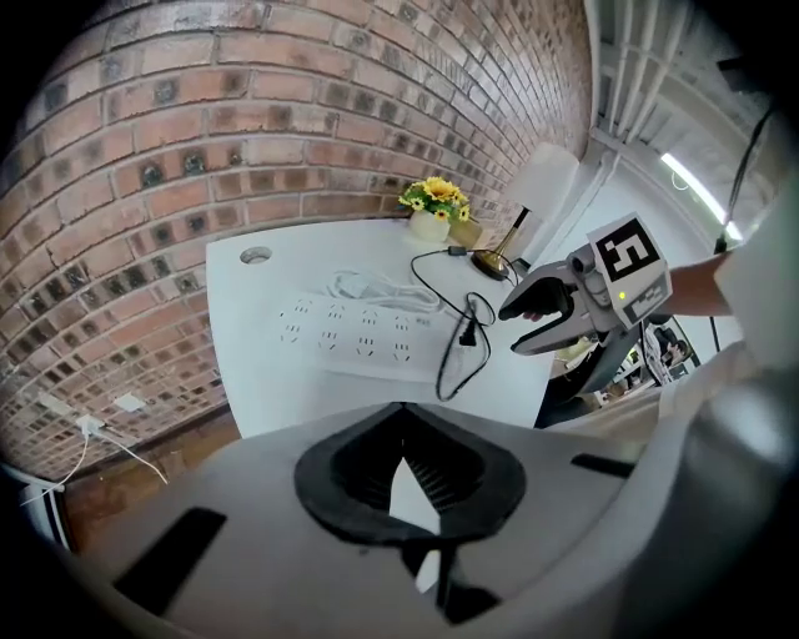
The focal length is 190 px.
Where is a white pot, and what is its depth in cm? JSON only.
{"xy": [431, 230], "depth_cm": 52.0}
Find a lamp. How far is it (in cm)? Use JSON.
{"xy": [539, 187], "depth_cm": 33.6}
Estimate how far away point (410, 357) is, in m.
0.212
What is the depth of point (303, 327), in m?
0.215
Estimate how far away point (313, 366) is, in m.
0.202
